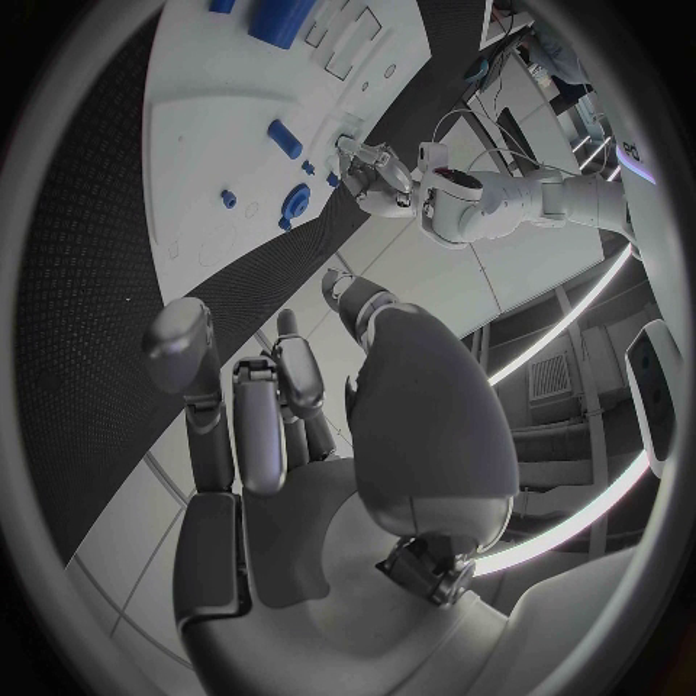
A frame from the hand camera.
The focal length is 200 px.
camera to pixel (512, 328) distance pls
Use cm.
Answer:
~264.2 cm
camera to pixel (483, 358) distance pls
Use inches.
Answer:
~101.1 in
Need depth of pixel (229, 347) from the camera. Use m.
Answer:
~0.638 m
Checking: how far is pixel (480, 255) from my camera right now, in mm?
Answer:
~1204 mm
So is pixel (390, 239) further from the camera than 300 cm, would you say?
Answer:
Nope
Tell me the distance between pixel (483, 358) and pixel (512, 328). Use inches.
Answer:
~34.8 in
